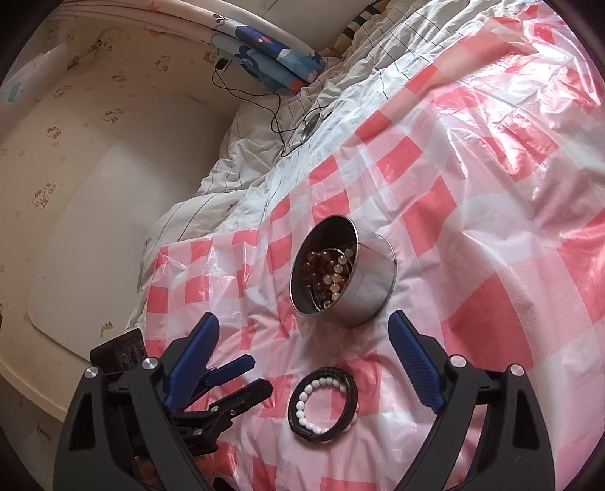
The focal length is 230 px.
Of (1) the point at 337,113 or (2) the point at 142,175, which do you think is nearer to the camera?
(1) the point at 337,113

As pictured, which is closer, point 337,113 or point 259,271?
point 259,271

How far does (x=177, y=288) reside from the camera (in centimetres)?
42.7

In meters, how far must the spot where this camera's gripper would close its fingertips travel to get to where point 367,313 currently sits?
0.076

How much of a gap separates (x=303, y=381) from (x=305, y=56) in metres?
0.977

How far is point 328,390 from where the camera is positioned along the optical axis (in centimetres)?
18.4

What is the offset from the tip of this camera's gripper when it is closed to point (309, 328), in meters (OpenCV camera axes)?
(0.005, 0.046, 0.117)

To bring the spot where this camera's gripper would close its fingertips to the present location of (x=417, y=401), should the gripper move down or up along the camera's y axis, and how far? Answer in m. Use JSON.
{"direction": "down", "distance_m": 0.057}

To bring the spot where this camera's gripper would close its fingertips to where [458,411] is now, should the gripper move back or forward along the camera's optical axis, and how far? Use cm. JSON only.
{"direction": "back", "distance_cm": 8.4}

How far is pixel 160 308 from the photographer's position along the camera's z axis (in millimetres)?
402

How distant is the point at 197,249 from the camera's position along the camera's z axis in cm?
48.4

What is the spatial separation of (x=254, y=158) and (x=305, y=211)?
50.9 centimetres

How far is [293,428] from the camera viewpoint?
0.169 meters

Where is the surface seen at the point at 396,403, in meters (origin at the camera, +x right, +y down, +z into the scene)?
(0.062, 0.102, 0.125)

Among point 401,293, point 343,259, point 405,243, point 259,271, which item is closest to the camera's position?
point 401,293

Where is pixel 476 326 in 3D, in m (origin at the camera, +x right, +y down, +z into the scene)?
(0.097, 0.042, 0.100)

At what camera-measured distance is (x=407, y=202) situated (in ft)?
0.675

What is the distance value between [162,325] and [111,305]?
40.4cm

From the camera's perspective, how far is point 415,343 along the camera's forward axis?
0.270ft

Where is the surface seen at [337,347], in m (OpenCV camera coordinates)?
(0.031, 0.088, 0.203)

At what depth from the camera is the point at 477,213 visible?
0.123 m

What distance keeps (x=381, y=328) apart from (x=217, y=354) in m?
0.313

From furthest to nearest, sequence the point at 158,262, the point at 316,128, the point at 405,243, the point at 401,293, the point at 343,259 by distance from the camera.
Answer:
the point at 316,128 → the point at 158,262 → the point at 343,259 → the point at 405,243 → the point at 401,293

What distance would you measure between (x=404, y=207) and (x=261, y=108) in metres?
0.797

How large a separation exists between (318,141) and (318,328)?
1.312 feet

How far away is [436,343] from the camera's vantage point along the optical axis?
7.9 centimetres
